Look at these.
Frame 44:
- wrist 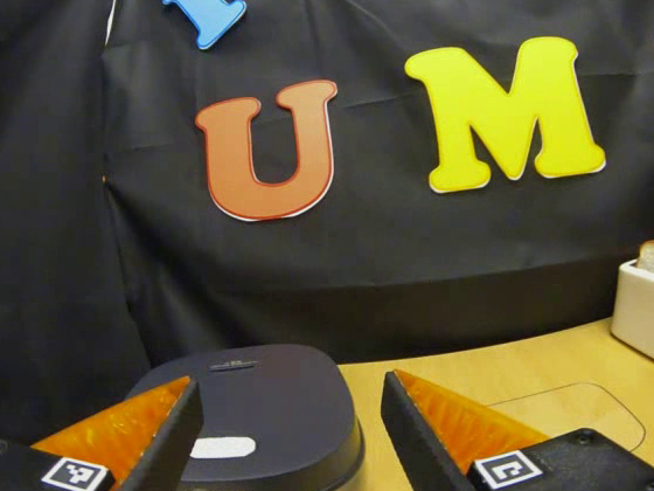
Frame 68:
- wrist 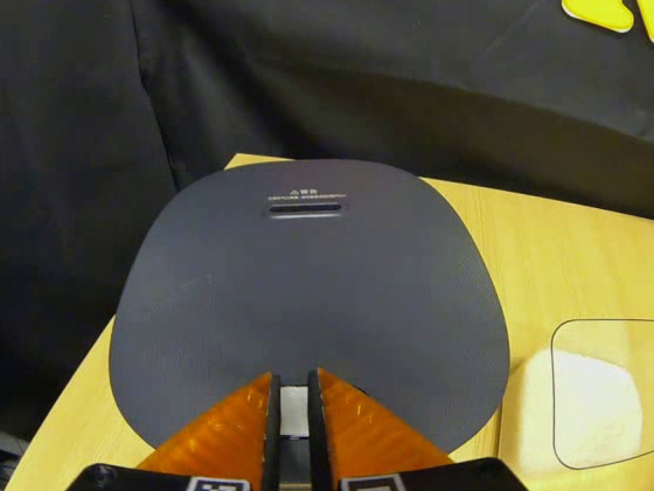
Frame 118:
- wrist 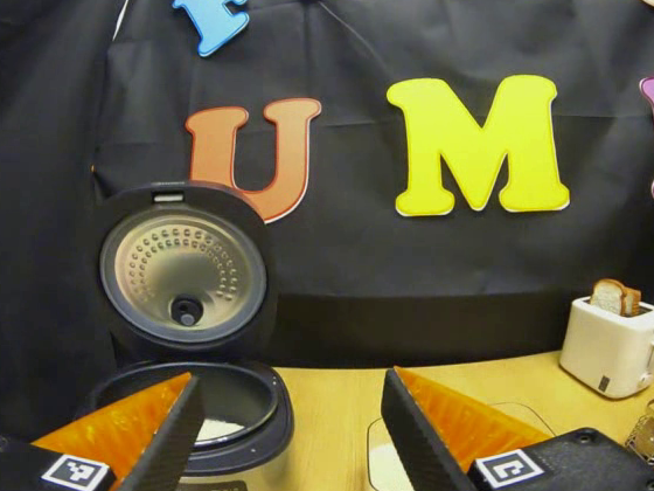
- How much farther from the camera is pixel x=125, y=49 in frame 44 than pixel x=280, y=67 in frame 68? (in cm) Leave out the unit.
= 24.4
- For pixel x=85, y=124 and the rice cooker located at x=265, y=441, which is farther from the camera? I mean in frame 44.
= pixel x=85, y=124
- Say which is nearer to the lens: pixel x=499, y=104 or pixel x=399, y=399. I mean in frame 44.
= pixel x=399, y=399
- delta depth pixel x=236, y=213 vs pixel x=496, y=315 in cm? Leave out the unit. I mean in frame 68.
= 4.8
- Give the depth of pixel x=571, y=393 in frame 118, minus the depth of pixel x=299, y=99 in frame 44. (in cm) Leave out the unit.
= -21.3
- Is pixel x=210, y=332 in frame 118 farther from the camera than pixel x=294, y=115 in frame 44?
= No.
